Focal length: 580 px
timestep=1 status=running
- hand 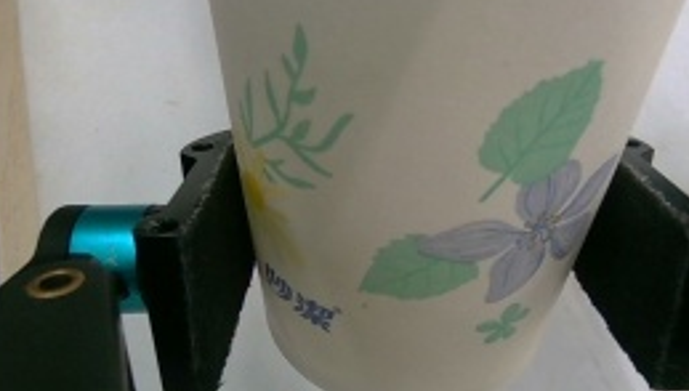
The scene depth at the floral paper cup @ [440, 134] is 6 centimetres.
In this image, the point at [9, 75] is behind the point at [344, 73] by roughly 14 centimetres.
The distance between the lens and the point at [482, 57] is 6 centimetres.
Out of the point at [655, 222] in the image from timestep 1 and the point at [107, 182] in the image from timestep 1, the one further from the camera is the point at [107, 182] in the image from timestep 1.
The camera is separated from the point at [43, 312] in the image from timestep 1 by 6 centimetres.
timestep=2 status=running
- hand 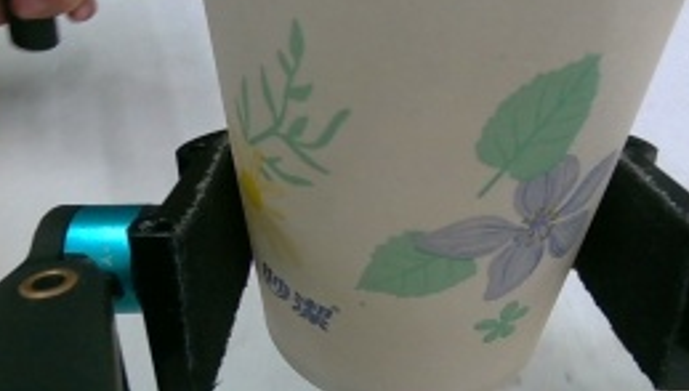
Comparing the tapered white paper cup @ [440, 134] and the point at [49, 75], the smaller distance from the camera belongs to the tapered white paper cup @ [440, 134].
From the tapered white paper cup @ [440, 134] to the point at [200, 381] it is 5 centimetres.
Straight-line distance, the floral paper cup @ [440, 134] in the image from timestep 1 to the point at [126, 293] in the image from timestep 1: 5 centimetres.
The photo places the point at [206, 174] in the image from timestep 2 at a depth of 9 centimetres.
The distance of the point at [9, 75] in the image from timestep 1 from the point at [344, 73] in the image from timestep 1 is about 18 centimetres.
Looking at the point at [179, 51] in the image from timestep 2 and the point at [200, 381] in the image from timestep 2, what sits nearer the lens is the point at [200, 381] in the image from timestep 2.
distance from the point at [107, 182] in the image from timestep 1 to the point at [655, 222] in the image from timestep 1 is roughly 16 centimetres
